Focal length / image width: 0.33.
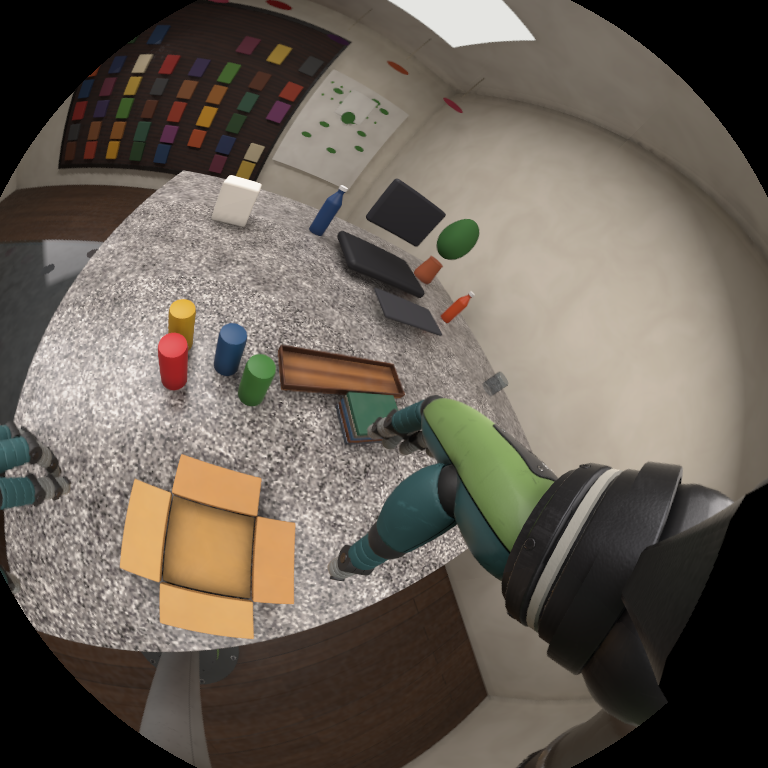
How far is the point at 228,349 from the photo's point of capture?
1.192ft

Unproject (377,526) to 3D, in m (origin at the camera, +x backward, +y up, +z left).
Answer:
(-0.107, -0.066, 0.003)

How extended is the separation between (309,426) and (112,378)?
39.2cm

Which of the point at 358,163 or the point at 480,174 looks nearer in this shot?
the point at 480,174

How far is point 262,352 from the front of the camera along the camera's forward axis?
49.5cm

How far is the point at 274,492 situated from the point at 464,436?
1.219ft

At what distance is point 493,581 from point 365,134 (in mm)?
4686

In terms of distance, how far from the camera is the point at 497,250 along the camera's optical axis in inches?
60.10

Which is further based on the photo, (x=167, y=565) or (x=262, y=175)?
(x=262, y=175)

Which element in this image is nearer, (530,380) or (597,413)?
(597,413)

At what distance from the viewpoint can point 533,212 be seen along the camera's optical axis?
1.286 m

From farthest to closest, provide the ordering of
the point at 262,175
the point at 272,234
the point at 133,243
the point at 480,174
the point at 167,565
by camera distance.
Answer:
the point at 262,175
the point at 480,174
the point at 272,234
the point at 133,243
the point at 167,565

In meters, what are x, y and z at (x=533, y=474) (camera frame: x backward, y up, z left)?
(-0.074, -0.031, -0.051)

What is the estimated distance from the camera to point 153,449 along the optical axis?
269 mm

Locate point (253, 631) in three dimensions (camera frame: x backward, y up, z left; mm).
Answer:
(-195, -328, 173)

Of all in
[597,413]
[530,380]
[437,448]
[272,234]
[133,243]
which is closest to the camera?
[437,448]

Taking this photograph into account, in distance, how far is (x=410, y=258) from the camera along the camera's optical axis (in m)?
1.524

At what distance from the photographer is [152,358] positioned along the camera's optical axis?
32.7 centimetres

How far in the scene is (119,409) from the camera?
0.251 metres

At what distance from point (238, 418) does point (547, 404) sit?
1.451 m

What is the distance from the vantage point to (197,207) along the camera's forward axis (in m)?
0.586

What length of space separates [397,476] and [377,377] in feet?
0.841

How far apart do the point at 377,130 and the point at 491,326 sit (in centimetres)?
300.8
